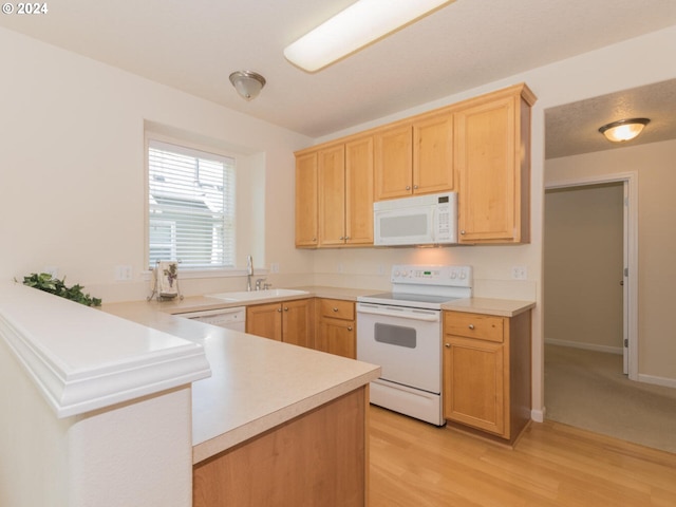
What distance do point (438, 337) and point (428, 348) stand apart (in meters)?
0.11

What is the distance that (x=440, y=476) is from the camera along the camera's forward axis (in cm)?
189

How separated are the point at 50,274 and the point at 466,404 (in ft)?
9.11

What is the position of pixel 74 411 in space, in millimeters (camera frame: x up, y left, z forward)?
(-191, 319, 420)

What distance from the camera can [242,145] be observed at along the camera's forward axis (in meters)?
3.29

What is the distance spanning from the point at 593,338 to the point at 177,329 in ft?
16.6

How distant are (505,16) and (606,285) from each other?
388 cm

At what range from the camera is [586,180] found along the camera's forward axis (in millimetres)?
3598

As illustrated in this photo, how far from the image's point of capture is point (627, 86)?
2.22 metres

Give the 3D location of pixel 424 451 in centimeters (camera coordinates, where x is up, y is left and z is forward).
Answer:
(-122, -53, 213)

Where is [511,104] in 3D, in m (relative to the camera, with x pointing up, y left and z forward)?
(1.01, -1.18, 2.35)

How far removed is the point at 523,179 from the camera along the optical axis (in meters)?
2.42

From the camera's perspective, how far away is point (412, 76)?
2584mm

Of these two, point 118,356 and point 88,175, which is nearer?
point 118,356

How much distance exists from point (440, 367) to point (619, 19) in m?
2.33

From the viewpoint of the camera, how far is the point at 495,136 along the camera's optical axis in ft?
7.94

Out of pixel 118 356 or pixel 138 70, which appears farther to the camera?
pixel 138 70

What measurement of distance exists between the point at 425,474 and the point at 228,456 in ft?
5.33

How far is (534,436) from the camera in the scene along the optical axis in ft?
7.62

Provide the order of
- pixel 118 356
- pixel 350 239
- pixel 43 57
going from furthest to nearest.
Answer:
1. pixel 350 239
2. pixel 43 57
3. pixel 118 356

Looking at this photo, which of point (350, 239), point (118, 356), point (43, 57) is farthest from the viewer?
point (350, 239)

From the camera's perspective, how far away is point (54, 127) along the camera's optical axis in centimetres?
221

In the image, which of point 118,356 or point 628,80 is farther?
point 628,80
